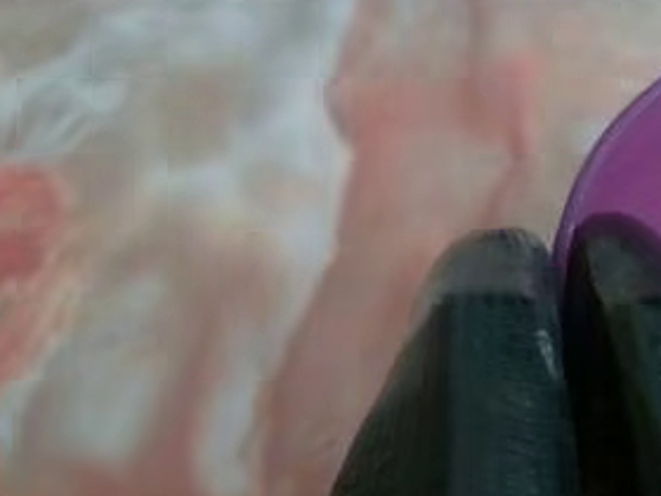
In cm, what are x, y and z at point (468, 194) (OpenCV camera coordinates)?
(2.9, -1.1, 20.0)

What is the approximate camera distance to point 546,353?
0.069 metres

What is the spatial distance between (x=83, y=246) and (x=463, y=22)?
0.099 meters

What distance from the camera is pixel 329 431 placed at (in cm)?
18.0

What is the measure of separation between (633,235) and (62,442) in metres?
0.133

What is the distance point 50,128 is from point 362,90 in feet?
0.233

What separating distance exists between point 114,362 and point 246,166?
49 millimetres

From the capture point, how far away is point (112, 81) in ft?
0.764

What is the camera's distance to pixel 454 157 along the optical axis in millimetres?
206

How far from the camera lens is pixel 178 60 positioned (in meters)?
0.233

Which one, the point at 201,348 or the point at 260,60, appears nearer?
the point at 201,348

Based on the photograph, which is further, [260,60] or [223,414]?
[260,60]

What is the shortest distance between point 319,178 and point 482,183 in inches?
1.38

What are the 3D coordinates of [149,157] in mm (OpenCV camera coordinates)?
(-39, -20, 220)

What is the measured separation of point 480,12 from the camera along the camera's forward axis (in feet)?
0.743

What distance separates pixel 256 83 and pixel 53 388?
0.079 meters

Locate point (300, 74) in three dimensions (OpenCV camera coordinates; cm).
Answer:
(-0.6, -4.0, 22.5)

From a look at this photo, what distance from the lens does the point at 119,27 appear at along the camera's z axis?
242 millimetres

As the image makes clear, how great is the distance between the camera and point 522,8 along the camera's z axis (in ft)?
0.739

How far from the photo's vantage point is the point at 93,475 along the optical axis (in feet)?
0.606
